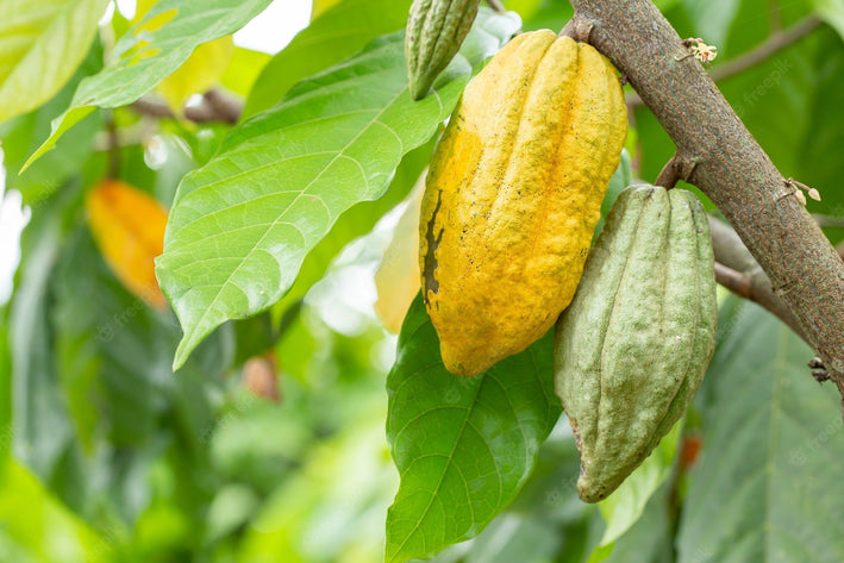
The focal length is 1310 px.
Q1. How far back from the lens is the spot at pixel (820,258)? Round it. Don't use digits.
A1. Sixty-one centimetres

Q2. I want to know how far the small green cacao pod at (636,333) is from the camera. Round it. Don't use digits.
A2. Sixty-three centimetres

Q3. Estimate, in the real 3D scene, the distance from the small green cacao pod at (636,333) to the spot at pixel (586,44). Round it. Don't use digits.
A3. Fifteen centimetres

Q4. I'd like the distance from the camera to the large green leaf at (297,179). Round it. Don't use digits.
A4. Seventy centimetres

